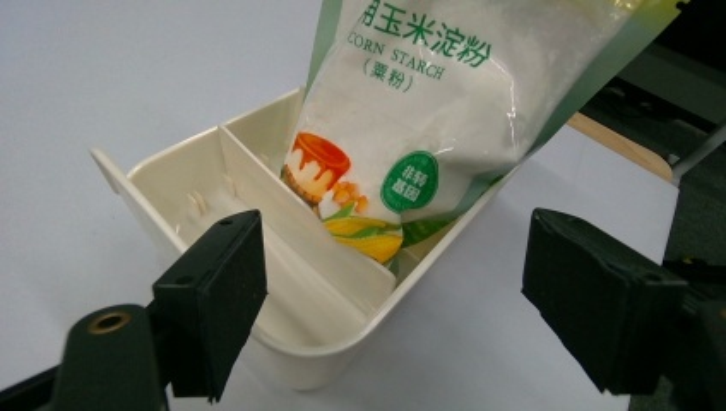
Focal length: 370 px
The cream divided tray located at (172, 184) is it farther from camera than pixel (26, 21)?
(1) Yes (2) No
2
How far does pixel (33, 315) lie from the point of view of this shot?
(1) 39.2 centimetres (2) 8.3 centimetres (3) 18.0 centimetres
3
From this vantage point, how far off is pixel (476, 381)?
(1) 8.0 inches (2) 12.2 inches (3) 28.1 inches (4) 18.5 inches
1
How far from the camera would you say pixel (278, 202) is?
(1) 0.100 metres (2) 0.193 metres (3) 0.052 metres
2
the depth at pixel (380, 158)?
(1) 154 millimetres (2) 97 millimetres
1
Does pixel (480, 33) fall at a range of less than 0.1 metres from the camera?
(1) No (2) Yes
1
